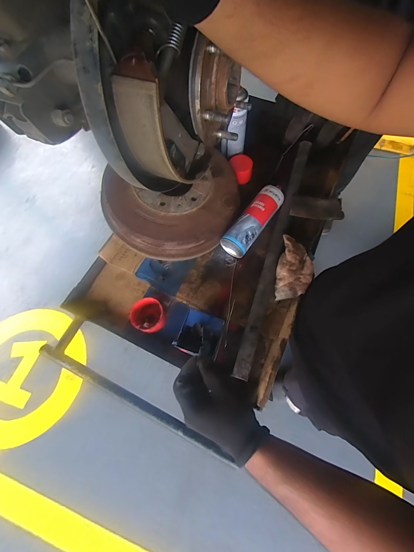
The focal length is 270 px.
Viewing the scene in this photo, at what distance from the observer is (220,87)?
0.32 metres

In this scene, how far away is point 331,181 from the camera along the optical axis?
71.1cm

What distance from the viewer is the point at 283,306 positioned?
1.937ft

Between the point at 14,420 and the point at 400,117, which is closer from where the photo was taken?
the point at 400,117

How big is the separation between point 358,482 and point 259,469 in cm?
12.6

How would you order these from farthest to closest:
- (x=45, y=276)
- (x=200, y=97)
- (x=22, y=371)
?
(x=45, y=276) > (x=22, y=371) > (x=200, y=97)

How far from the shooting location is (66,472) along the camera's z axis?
55.48 inches

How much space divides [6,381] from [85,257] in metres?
0.77

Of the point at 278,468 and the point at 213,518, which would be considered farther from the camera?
the point at 213,518

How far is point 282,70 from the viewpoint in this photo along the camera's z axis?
21.0 cm

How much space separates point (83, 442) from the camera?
1.44 metres

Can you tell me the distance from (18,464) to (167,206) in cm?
159.8

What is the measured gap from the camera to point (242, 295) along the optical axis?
2.008 ft

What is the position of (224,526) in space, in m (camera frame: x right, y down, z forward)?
(0.081, 0.999, 1.217)

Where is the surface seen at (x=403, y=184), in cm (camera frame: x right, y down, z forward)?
(127.2, -59.6, 156.7)

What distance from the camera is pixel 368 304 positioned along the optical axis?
0.28m

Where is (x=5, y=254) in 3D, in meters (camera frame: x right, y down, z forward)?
(-1.426, -0.179, 2.031)

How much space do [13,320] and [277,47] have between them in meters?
1.97

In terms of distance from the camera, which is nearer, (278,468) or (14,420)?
(278,468)

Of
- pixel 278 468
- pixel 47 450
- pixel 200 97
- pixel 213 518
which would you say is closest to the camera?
pixel 200 97

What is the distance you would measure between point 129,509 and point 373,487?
1.19 metres

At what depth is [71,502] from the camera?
134.8cm

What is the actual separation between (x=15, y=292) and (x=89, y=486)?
1165mm
